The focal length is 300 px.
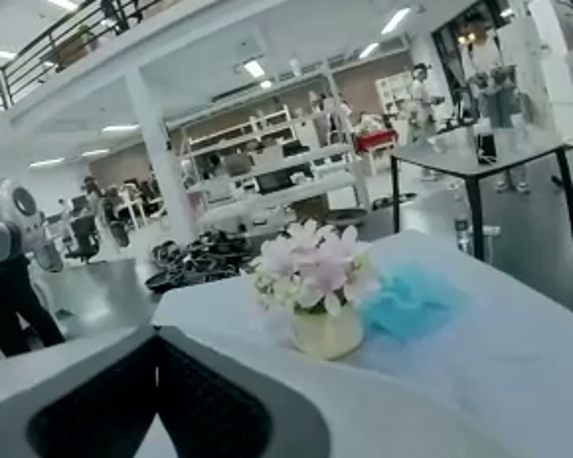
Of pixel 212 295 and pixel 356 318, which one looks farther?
pixel 212 295

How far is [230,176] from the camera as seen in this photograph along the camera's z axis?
11.363 ft

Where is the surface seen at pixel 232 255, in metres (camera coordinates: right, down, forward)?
(-0.512, 0.266, 2.938)

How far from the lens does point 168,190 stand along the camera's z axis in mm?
3327

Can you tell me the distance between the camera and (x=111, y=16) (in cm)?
285.3

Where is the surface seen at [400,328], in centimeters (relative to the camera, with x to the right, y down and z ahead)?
(17.9, 15.2, 48.8)

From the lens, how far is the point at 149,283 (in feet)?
8.675

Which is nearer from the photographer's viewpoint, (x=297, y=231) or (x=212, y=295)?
(x=297, y=231)

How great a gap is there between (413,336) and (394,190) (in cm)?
198.7

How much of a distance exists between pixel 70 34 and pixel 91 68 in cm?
109.0

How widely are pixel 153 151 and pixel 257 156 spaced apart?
1.241 m

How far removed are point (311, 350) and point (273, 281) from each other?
0.409ft

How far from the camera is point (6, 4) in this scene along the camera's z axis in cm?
275.3

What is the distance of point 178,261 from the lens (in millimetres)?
2829

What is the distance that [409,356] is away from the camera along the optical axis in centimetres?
44.9

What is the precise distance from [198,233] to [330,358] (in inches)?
133.81

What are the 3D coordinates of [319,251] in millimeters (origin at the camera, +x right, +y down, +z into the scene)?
(45, 31, 443)

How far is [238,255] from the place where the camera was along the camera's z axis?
2.958m

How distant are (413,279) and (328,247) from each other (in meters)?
0.204

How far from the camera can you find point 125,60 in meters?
2.827
